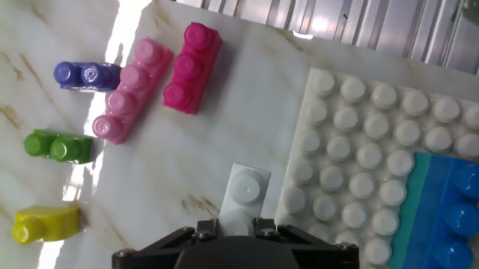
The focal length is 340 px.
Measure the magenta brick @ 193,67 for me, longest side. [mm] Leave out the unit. 89
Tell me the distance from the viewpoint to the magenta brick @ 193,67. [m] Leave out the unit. 0.339
